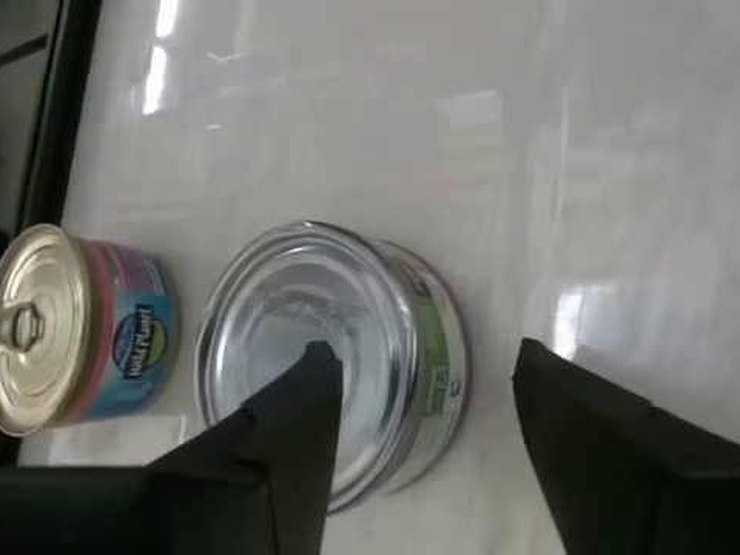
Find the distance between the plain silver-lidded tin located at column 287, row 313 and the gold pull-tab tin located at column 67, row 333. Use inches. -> It's about 4.3 in.
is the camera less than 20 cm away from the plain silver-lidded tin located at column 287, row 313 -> Yes
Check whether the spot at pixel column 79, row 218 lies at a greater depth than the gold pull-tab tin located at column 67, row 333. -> Yes
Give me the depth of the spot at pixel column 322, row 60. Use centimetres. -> It's roughly 19.8 cm from the lens.
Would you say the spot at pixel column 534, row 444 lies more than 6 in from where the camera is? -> No
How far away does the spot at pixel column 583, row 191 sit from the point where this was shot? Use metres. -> Around 0.137 m.
